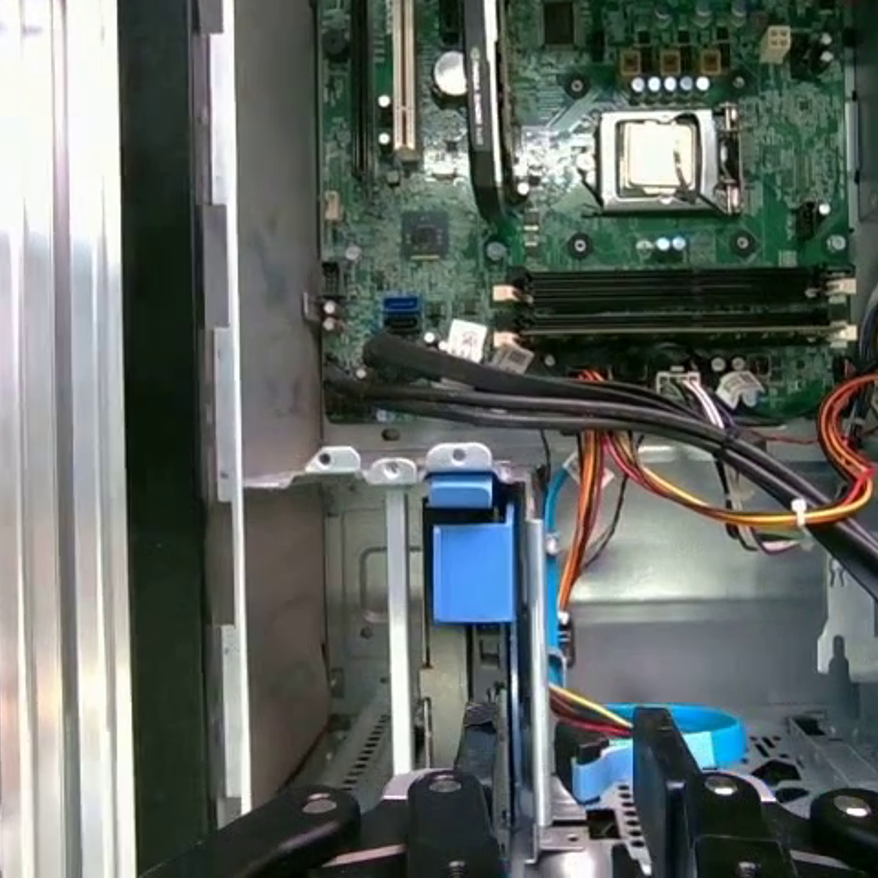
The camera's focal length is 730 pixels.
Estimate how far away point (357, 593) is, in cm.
34.8
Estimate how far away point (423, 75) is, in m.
0.33
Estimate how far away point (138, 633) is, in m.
0.18
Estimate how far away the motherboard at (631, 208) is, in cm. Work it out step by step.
True size ≈ 24.4 cm
Edges: (321, 208), (847, 208)
Size in the image = 847 − 321 = 526 px
Depth = focal length × true size / size in the image = 730 × 24.4 / 526 = 33.9 cm
